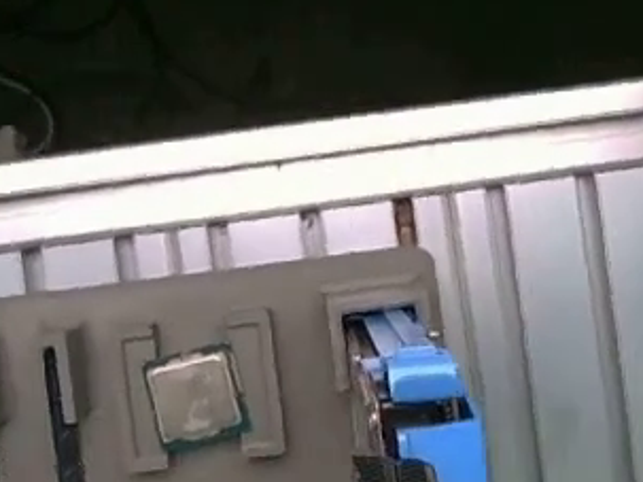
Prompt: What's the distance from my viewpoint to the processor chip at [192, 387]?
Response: 33.5 centimeters.

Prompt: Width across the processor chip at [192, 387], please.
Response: 3.6 centimeters.

